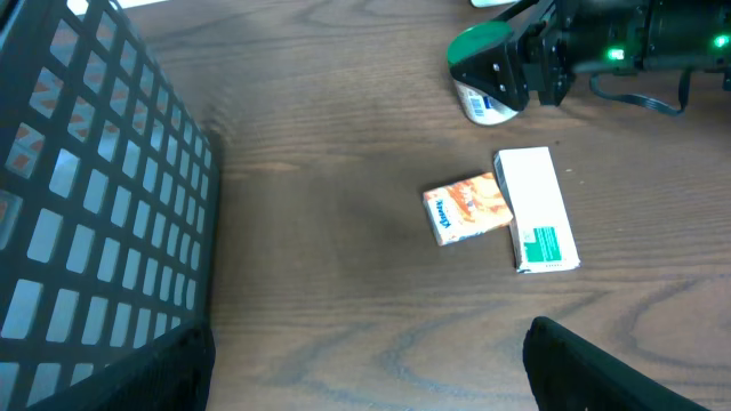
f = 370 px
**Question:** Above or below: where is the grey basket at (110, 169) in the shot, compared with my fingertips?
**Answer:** Above

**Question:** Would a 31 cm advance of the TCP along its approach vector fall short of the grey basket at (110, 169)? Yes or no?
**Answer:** No

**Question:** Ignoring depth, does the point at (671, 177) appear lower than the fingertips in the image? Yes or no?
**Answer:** No

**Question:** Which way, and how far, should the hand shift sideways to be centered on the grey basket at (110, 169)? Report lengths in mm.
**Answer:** left by 166

